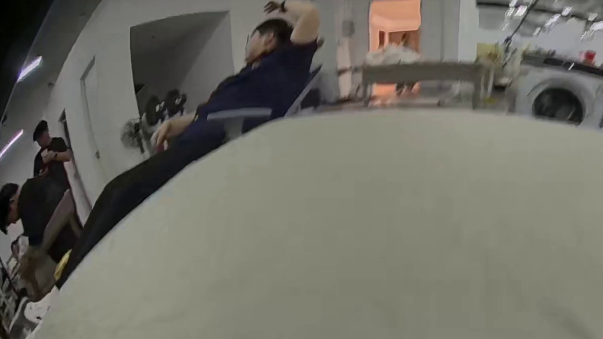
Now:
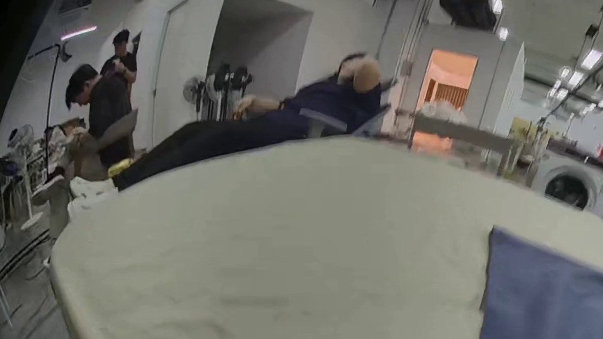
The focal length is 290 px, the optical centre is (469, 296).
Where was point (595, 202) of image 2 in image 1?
[593, 111]
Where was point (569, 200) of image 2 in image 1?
[562, 116]
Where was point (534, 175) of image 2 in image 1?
[515, 97]
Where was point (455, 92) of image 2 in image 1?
[407, 36]
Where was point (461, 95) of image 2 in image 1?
[414, 37]
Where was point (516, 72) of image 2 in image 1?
out of view
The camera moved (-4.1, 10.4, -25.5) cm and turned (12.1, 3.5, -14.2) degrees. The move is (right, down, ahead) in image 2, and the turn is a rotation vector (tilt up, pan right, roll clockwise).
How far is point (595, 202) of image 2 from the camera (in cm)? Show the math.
Match in image 1: (593, 111)
Lens distortion: too large to triangulate
Estimated depth ≈ 208.3 cm
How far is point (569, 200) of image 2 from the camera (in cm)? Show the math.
Match in image 1: (562, 116)
Lens distortion: too large to triangulate
Estimated depth ≈ 217.1 cm
